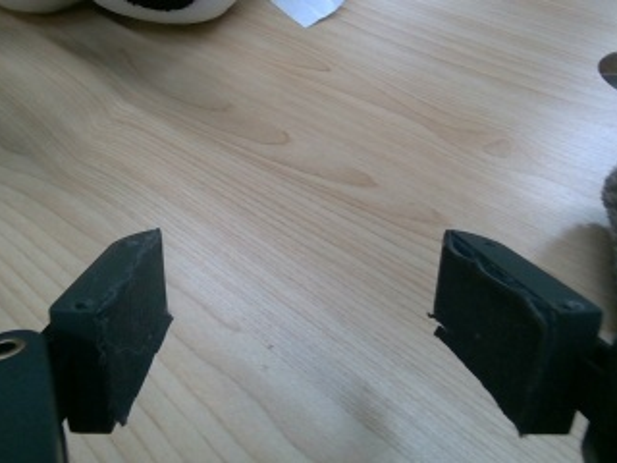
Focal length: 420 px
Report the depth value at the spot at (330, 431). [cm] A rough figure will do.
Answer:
14 centimetres
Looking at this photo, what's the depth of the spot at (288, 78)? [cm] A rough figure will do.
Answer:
25 centimetres
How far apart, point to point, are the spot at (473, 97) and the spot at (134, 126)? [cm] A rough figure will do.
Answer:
19 centimetres
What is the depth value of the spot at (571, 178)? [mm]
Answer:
209 millimetres
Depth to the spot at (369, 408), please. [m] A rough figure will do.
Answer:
0.14 metres
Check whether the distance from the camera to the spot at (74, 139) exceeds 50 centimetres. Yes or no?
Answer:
No
